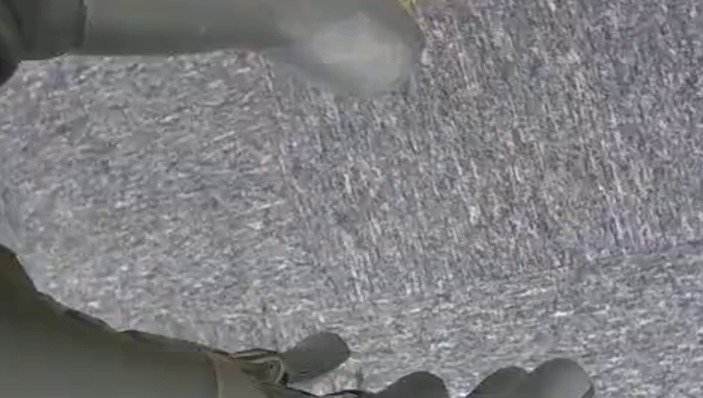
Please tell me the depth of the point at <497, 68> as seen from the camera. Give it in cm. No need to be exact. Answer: 64
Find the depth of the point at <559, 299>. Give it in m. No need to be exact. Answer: 0.65
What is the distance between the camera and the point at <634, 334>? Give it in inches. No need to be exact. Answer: 24
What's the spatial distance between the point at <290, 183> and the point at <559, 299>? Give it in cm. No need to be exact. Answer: 34
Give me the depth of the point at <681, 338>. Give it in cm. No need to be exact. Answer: 60
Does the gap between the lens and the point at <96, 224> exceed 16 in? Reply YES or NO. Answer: YES
